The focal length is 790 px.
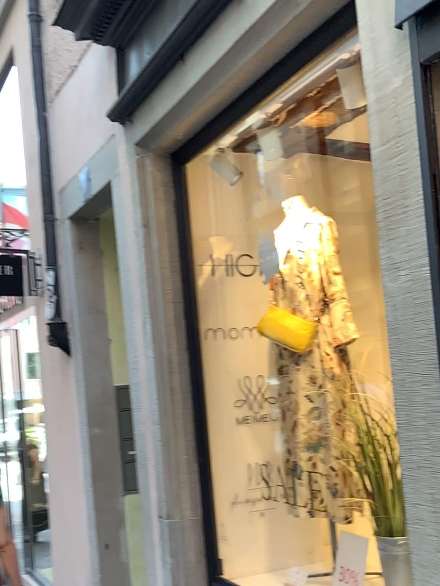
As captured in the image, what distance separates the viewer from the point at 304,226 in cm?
342

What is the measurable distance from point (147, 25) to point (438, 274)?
2.11m

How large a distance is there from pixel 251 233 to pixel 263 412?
854 millimetres

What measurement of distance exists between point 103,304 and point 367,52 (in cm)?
322

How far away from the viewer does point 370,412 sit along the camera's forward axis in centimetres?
302

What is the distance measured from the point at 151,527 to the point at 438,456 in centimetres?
211

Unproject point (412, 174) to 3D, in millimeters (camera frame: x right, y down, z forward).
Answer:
(445, -274, 1840)

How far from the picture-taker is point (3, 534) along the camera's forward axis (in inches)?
136

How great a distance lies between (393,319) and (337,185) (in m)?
2.62

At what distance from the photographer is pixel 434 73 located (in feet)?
6.03

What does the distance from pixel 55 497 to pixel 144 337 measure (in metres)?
1.80

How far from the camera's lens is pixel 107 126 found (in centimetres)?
411

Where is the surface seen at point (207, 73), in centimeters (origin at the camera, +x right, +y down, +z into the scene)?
(-4, -78, 291)

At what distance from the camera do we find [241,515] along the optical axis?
3.68 m

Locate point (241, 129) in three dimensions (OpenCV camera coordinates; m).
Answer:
(0.09, -0.66, 3.30)

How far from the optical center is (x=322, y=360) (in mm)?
3279

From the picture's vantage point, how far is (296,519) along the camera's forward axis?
3696 millimetres

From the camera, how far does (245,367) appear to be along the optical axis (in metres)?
3.76
